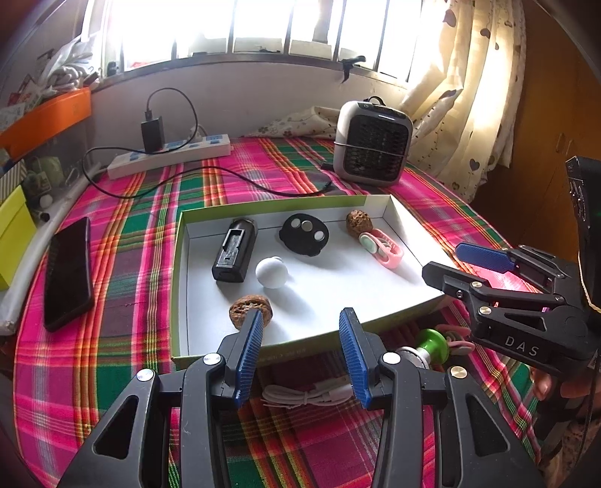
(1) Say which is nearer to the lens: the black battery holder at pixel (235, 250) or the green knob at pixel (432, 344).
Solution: The green knob
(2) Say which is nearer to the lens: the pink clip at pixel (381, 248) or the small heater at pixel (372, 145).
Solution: The pink clip
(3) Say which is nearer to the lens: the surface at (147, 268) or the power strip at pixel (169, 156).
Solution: The surface at (147, 268)
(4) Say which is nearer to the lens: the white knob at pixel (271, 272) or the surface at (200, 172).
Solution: The white knob at pixel (271, 272)
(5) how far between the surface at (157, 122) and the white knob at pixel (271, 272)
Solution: 37.4 centimeters
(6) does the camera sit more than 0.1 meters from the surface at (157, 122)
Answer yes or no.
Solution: Yes
